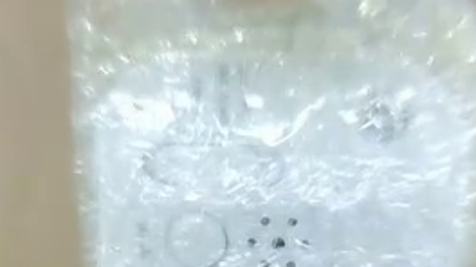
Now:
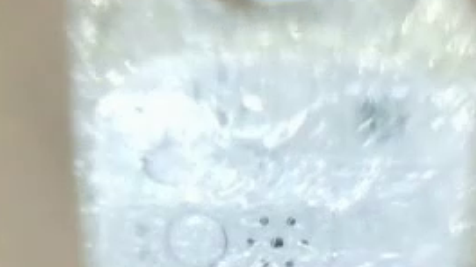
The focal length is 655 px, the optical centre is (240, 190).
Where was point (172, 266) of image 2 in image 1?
moved
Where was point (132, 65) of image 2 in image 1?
moved
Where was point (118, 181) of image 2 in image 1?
moved
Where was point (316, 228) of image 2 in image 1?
moved
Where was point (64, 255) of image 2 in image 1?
hidden
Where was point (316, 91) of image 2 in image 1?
moved
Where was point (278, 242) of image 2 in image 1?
moved
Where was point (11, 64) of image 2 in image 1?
out of view
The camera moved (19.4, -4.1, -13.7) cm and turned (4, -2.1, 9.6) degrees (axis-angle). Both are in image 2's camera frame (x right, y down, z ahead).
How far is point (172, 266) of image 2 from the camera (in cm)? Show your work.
Match in image 1: it moved, so can't triangulate
Depth ≈ 11.8 cm
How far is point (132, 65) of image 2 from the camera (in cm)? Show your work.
Match in image 1: it moved, so can't triangulate
Depth ≈ 10.9 cm
